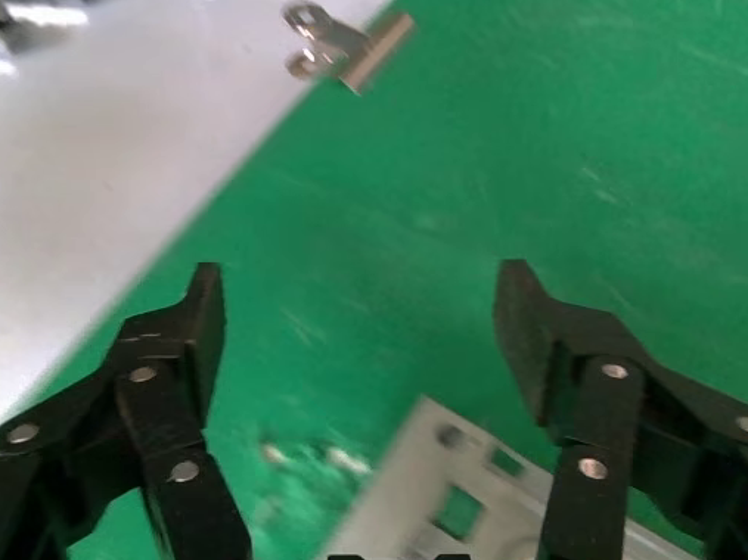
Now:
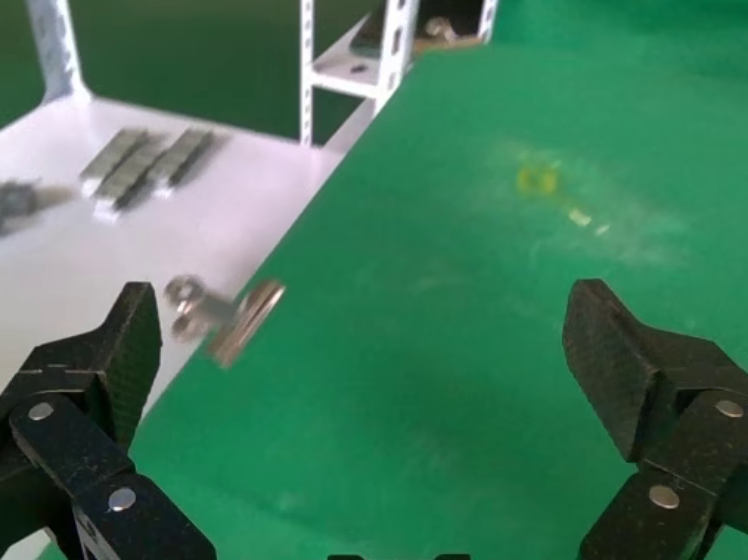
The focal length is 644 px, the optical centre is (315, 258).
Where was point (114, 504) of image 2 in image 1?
on the gripper
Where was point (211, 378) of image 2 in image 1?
[342, 101]
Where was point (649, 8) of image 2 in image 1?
out of view
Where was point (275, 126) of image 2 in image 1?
out of view
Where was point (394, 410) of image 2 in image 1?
[553, 143]
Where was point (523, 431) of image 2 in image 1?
[707, 172]
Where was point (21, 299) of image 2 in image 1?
[117, 63]
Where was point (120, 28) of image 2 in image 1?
out of view
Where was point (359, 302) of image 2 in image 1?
[507, 39]
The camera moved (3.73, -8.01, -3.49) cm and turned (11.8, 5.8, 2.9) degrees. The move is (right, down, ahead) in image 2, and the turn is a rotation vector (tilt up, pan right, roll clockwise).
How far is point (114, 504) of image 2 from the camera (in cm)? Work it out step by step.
In image 1: it moves with the camera, so can't triangulate
Depth ≈ 8.7 cm
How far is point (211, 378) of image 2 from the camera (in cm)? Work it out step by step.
In image 1: (342, 101)
Lens distortion: small
Corrected for the turn = (342, 101) rotated by (-11.8, -5.8, -2.9) degrees = (272, 237)
Disparity in y = 237 − 378 = -141 px
Pixels from centre = 237 − 258 = -21 px
Depth = (focal length × move down − pixels from centre × move ahead) ÷ disparity = (644 × (-8.01) − (-21) × (-3.49)) ÷ (-141) = (-5158.44 − 73.29) ÷ (-141) = -5231.73 ÷ (-141) = 37.1 cm
